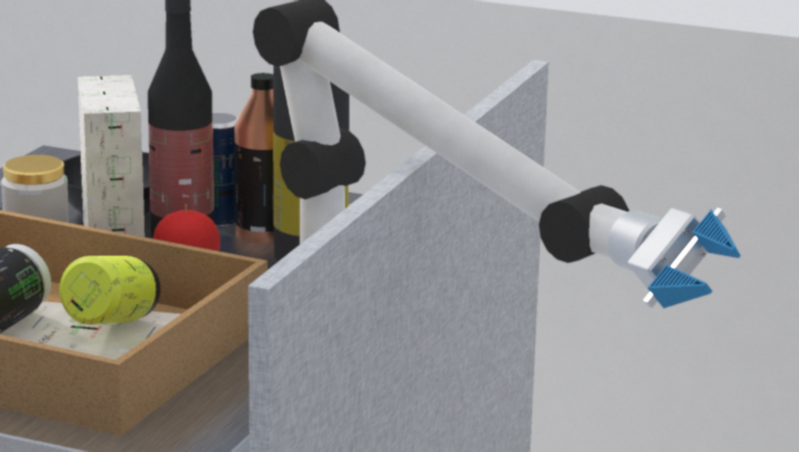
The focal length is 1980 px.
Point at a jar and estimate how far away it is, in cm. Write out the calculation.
Location: (108, 289)
Opposite edges: (110, 256), (110, 323)
Apparent span = 323 - 256 = 67 px
True span: about 6.9 cm
Depth = focal length * true span / apparent span = 1980 * 6.9 / 67 = 203.9 cm
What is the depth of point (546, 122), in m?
5.682
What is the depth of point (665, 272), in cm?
180.5
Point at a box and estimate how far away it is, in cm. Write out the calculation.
Location: (111, 154)
Opposite edges: (81, 158), (142, 155)
Apparent span = sqrt((142 - 81)^2 + (158 - 155)^2) = 61 px
True span: about 6.6 cm
Depth = focal length * true span / apparent span = 1980 * 6.6 / 61 = 214.2 cm
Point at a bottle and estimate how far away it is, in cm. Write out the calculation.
Location: (255, 164)
Opposite edges: (253, 73), (254, 242)
Apparent span = sqrt((254 - 253)^2 + (242 - 73)^2) = 169 px
True span: about 20.5 cm
Depth = focal length * true span / apparent span = 1980 * 20.5 / 169 = 240.2 cm
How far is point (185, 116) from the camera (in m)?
2.297
